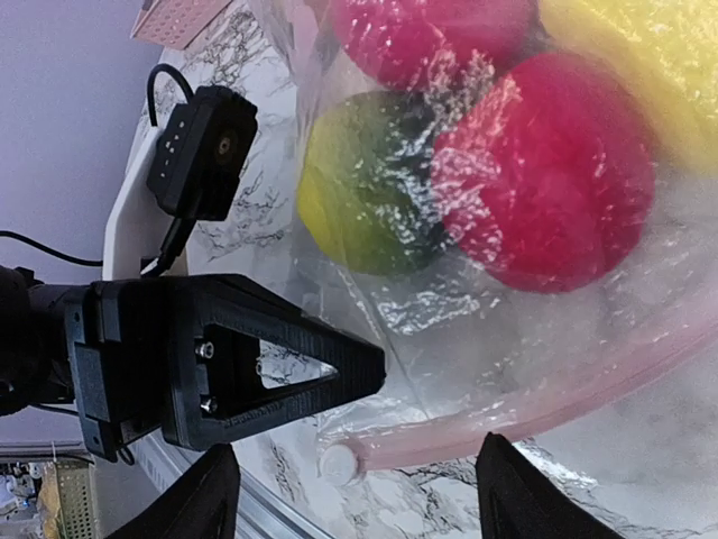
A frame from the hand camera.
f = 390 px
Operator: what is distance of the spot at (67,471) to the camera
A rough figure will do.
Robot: 56 cm
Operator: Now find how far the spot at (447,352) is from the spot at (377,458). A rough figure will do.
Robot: 7 cm
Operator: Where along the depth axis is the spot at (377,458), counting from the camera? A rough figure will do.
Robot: 19 cm
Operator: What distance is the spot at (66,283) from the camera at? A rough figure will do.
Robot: 55 cm
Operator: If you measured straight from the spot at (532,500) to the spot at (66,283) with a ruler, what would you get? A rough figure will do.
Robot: 72 cm
